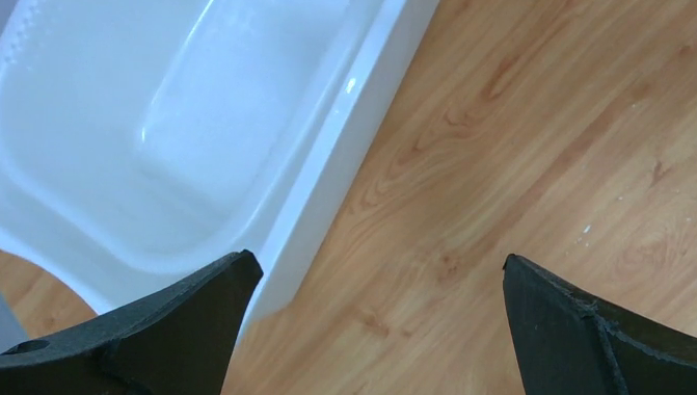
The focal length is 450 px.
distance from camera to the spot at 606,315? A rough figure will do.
Around 9cm
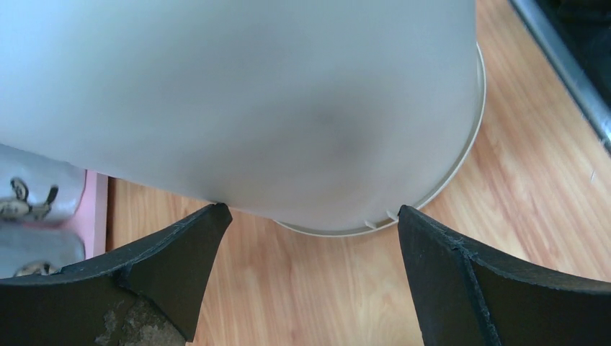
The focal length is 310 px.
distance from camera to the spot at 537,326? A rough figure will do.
Around 6cm
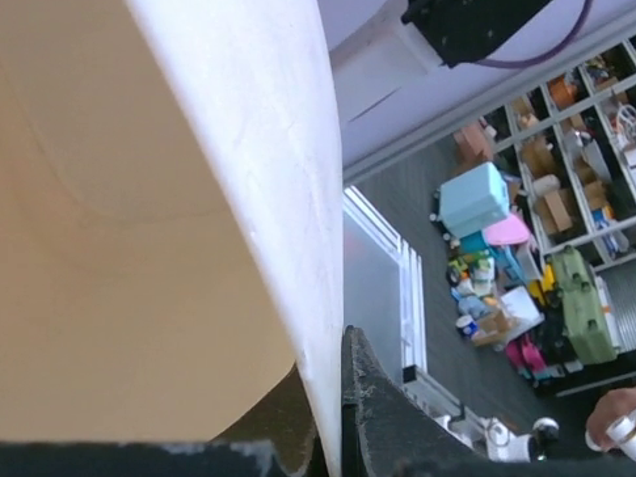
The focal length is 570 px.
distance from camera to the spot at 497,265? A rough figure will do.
Around 406cm
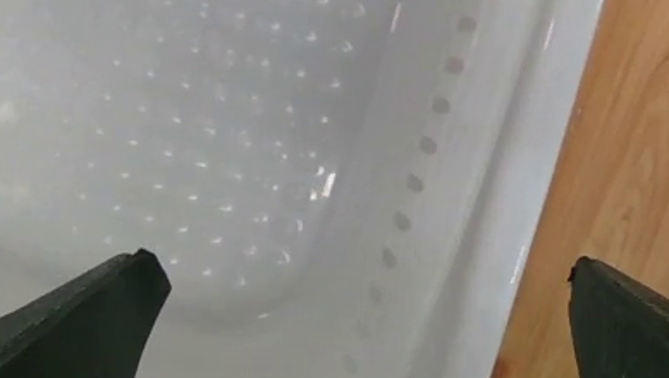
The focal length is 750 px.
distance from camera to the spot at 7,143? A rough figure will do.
Around 39cm
